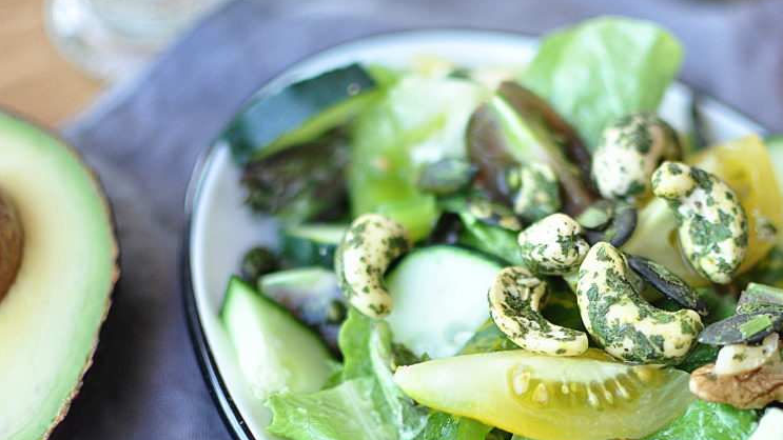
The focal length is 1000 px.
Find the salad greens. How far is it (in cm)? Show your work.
Pixel: (603, 71)
Edges: (528, 88), (681, 52)
Apparent span = √((681 − 528)² + (88 − 52)²) = 157 px
True span ≈ 3.5 cm
Distance from the camera = focal length × true span ÷ apparent span = 1000 × 3.5 ÷ 157 = 22.3 cm
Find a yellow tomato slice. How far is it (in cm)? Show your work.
Pixel: (550, 394)
Edges: (397, 381), (688, 403)
Apparent span = √((688 − 397)² + (403 − 381)²) = 292 px
True span ≈ 4.8 cm
Distance from the camera = focal length × true span ÷ apparent span = 1000 × 4.8 ÷ 292 = 16.4 cm
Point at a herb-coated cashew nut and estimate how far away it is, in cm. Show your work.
Pixel: (629, 314)
Edges: (582, 270), (681, 359)
Apparent span = √((681 − 582)² + (359 − 270)²) = 133 px
True span ≈ 2.2 cm
Distance from the camera = focal length × true span ÷ apparent span = 1000 × 2.2 ÷ 133 = 16.5 cm
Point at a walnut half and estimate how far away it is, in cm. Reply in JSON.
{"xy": [779, 376], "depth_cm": 16.0}
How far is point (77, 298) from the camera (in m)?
0.182
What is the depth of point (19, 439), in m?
0.169
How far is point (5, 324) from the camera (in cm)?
17.7
